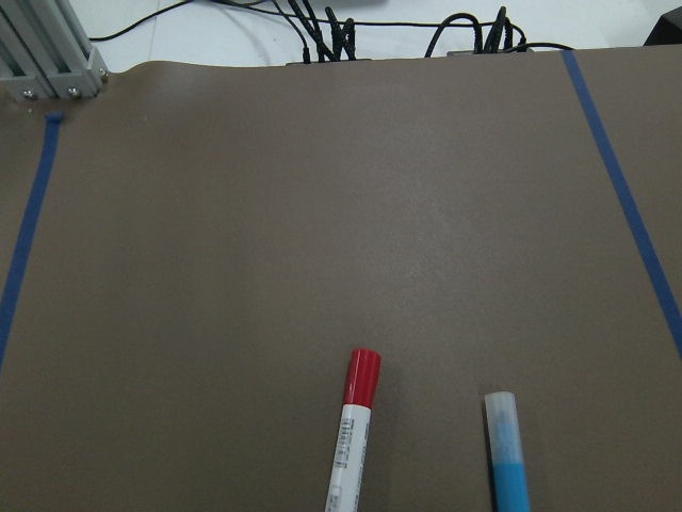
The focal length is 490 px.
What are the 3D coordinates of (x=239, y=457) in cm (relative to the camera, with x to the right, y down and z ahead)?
(-5.7, 11.4, 27.5)

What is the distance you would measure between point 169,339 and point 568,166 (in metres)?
0.299

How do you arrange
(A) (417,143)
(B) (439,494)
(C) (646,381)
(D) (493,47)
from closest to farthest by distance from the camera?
1. (B) (439,494)
2. (C) (646,381)
3. (A) (417,143)
4. (D) (493,47)

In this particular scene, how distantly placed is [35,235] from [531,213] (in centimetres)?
33.7

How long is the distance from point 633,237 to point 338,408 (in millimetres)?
229

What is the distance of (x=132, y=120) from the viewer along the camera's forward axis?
1.214 feet

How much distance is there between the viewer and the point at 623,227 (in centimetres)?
33.6

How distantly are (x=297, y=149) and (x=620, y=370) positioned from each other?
257 mm

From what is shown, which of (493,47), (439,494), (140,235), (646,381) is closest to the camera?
(439,494)

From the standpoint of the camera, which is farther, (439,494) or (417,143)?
(417,143)

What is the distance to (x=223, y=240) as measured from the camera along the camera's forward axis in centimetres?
33.0

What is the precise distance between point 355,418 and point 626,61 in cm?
35.6

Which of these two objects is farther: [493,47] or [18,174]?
[493,47]

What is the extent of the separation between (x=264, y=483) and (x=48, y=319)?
0.169 meters

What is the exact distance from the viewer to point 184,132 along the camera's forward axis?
366 millimetres

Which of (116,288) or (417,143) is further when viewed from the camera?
(417,143)

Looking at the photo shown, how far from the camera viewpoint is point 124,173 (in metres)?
0.351

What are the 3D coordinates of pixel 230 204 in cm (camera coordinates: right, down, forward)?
(-7.7, -3.5, 34.1)

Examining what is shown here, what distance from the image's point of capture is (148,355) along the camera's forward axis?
0.977 ft

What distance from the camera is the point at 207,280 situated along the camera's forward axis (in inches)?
12.52

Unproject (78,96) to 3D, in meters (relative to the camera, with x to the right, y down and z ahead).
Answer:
(-0.202, -0.121, 0.377)

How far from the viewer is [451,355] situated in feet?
0.983

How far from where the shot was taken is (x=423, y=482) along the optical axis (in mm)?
271
